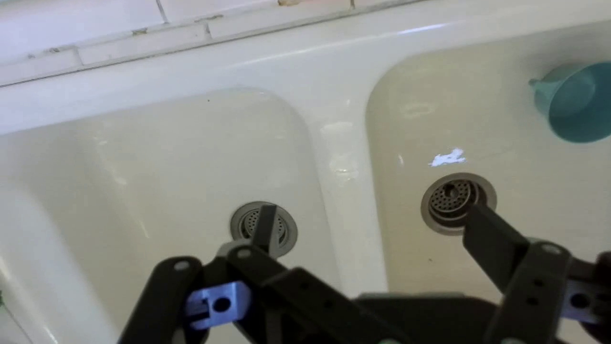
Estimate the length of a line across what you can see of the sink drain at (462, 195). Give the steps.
True size ≈ 10.9 cm
Edges: (426, 223), (485, 179)
Size in the image = √((485 - 426)² + (223 - 179)²) = 74 px
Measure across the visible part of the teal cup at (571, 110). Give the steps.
True size ≈ 9.2 cm
Edges: (569, 64), (573, 142)
Size in the image = √((573 - 569)² + (142 - 64)²) = 78 px
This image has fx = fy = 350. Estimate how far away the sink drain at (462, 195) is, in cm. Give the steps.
Depth = focal length × true size / size in the image = 350 × 10.9 / 74 = 51.6 cm
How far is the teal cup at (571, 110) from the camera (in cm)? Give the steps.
Depth = focal length × true size / size in the image = 350 × 9.2 / 78 = 41.3 cm
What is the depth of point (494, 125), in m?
0.479
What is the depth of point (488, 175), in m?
0.512
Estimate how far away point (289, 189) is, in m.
0.549
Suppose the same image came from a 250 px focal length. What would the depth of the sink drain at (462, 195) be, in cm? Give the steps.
Depth = focal length × true size / size in the image = 250 × 10.9 / 74 = 36.8 cm
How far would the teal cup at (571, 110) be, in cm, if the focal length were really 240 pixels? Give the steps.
Depth = focal length × true size / size in the image = 240 × 9.2 / 78 = 28.3 cm
